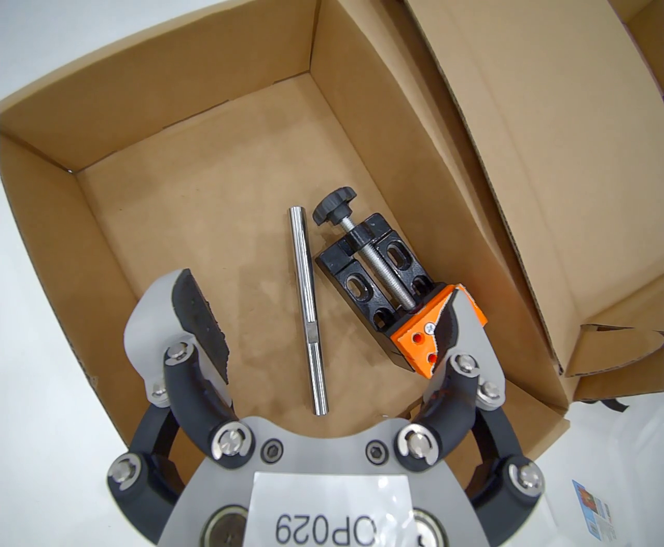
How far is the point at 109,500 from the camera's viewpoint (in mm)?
156

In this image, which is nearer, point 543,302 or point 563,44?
point 543,302

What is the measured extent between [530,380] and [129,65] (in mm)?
319

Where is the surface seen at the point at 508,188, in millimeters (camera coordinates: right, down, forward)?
(110, -52, 139)

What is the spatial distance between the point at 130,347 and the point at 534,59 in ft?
1.05

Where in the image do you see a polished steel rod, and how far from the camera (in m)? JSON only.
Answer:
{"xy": [308, 305], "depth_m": 0.178}

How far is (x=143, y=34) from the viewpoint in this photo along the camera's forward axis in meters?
0.12

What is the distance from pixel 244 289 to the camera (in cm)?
18.2

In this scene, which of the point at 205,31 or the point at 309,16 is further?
the point at 309,16

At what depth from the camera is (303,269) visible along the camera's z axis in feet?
0.59

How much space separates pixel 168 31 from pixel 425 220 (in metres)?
0.20

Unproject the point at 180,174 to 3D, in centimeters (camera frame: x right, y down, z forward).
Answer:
(-10.4, -7.8, 18.3)

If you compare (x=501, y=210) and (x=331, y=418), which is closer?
(x=501, y=210)

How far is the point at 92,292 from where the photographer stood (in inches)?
5.31

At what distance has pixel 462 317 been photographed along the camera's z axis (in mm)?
99

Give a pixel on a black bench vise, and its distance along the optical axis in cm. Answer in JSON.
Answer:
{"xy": [373, 275], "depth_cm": 18.5}

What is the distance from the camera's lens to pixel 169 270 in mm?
175

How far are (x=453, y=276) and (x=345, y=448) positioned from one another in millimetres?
159

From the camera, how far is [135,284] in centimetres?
17.0
